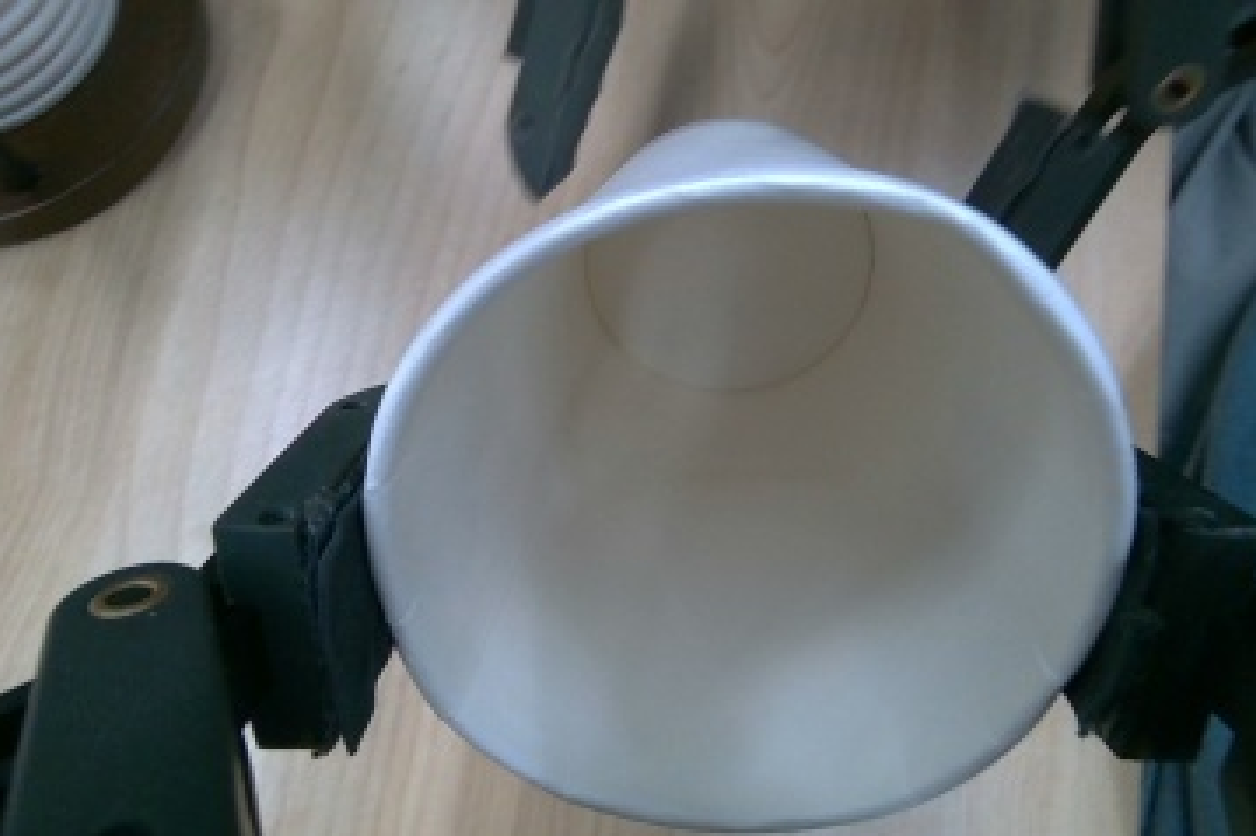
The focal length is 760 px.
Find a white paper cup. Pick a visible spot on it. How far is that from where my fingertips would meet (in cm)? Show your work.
Where the fingertips would meet: at (676, 470), depth: about 11.4 cm
White paper cup: at (750, 480), depth: about 11.7 cm
Ahead = object depth - fingertip depth = 11.7 - 11.4 = 0.3 cm
Right of the fingertips: about 1.2 cm
Down from the fingertips: about 0.2 cm
Straight-line distance = sqrt(ahead^2 + right^2 + down^2) = sqrt(0.3^2 + 1.2^2 + 0.2^2) = 1.3 cm
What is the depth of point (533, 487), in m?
0.10
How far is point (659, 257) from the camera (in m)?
0.12
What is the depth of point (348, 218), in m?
0.19
